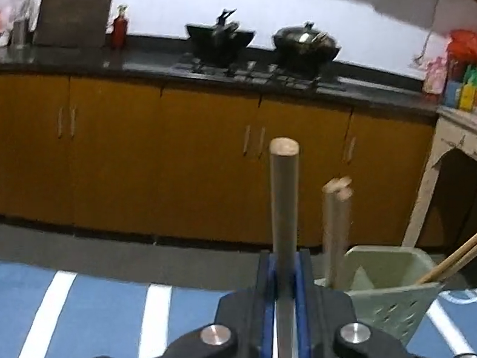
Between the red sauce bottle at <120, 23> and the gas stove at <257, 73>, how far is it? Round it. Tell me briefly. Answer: Just about 31 in.
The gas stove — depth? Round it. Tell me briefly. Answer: About 60 in from the camera.
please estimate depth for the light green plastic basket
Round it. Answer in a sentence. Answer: I'd say 15 in.
